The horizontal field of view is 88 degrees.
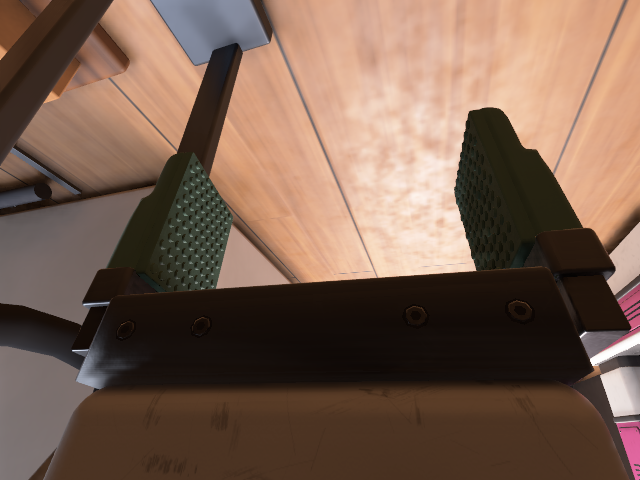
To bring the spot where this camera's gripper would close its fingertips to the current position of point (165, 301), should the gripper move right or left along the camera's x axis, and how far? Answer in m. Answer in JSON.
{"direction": "left", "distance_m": 0.039}

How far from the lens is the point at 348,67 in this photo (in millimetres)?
489

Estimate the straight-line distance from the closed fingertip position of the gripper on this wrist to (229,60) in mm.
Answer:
365

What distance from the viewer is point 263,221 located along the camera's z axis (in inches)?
34.13

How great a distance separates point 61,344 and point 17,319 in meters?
0.03

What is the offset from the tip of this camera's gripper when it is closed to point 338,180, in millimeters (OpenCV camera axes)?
(35, -101, 582)

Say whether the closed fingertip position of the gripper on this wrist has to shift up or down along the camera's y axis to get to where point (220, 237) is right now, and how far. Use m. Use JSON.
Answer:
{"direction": "down", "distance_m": 0.025}

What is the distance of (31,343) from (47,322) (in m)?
0.01

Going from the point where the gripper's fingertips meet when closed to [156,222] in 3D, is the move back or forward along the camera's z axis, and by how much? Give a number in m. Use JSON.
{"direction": "back", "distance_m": 0.026}

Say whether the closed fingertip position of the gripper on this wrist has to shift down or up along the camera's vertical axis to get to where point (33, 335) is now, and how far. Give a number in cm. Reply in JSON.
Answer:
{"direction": "down", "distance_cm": 7.8}

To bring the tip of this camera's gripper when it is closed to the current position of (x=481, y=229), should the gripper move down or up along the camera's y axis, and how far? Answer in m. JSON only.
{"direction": "down", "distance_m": 0.023}

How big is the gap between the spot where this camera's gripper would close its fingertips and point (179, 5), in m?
0.41

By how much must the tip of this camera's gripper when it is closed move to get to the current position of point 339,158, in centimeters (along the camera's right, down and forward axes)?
(3.4, -13.3, 52.4)

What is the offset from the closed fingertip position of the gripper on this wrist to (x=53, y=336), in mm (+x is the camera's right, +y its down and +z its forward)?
(-157, 81, 62)

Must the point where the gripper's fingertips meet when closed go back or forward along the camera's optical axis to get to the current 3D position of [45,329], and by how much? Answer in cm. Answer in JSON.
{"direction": "forward", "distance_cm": 5.8}

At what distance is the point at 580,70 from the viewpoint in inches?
18.73

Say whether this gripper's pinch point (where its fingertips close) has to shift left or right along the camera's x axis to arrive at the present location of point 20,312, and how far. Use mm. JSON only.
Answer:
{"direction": "left", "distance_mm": 164}

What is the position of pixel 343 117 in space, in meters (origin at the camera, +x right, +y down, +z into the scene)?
(0.040, -0.208, 0.567)

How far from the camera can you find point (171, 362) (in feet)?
0.22
